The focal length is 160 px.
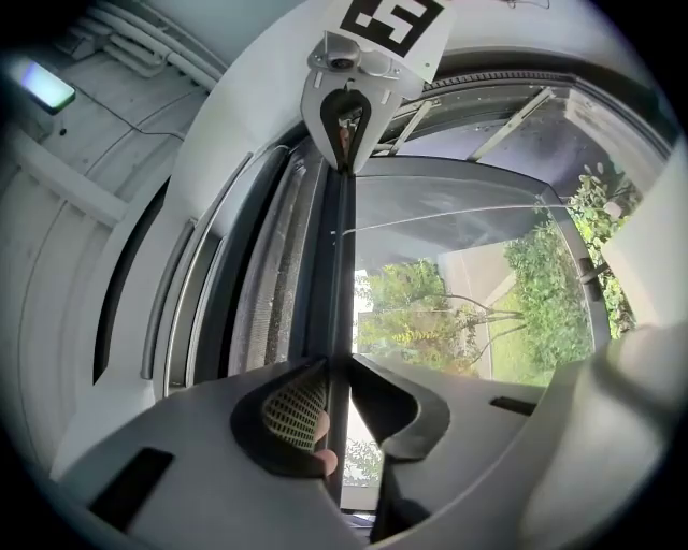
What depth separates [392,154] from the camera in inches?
13.32

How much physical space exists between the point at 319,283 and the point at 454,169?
0.462 meters

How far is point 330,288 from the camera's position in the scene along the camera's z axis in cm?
12.3

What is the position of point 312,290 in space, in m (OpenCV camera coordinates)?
(-0.024, 0.012, 0.124)

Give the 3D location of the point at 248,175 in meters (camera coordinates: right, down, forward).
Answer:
(-0.297, -0.315, 0.422)

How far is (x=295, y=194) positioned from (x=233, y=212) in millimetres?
450

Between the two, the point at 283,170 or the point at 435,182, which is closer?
the point at 283,170

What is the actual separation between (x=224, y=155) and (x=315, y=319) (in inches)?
23.40

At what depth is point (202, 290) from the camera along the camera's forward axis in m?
0.625

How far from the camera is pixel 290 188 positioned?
0.980ft

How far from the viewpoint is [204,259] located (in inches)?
26.06

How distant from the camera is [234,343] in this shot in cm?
17.0

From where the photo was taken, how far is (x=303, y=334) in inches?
4.48

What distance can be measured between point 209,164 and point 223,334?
0.580 metres

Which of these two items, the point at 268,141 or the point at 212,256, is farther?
the point at 212,256

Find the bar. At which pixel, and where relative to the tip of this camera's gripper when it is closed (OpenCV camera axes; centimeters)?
[339, 269], offset (-1.1, -5.9, 1.8)

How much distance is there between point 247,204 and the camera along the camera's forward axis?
24.4 centimetres

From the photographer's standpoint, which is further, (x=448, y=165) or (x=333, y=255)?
(x=448, y=165)
